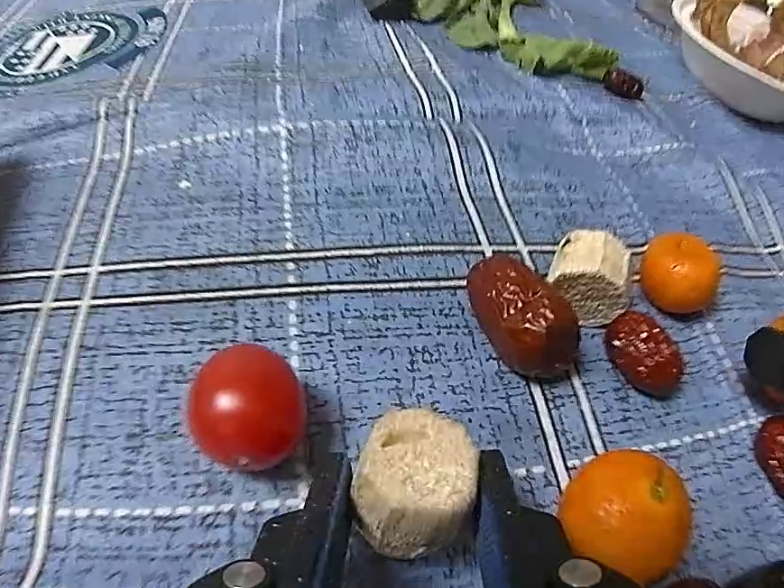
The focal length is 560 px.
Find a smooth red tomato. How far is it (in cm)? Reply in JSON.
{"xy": [245, 398], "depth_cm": 12.2}
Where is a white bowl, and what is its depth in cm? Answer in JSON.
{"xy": [772, 100], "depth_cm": 32.1}
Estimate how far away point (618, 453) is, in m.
0.130
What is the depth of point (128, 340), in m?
0.155
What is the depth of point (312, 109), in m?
0.249
